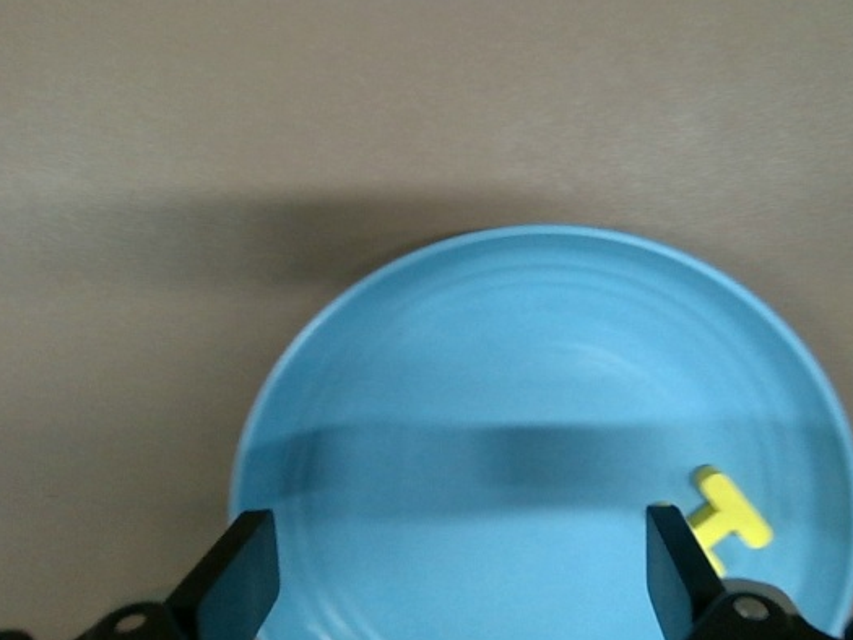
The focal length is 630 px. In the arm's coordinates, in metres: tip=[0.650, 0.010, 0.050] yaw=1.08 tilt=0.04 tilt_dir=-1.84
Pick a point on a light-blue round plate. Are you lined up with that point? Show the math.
Light-blue round plate: pixel (470, 335)
Spot straight below the gripper: (476, 444)
Offset right in the picture: about -0.001 m
Offset up in the picture: about 0.038 m
Picture right, in the arm's axes = (cos(yaw), sin(yaw)) = (cos(1.08), sin(1.08)) = (0.471, 0.882)
Picture up, in the arm's axes = (-sin(yaw), cos(yaw)) = (-0.882, 0.471)
Move = offset right * picture right + offset up * picture up = -0.001 * (0.471, 0.882) + 0.038 * (-0.882, 0.471) = (-0.034, 0.017) m
Target = tip + move = (0.650, 0.010) + (-0.034, 0.017) = (0.616, 0.027) m
Distance to move = sqrt((-0.034)^2 + 0.017^2) = 0.038 m
Lined up (within 0.02 m)? 0.038 >= 0.02, so no
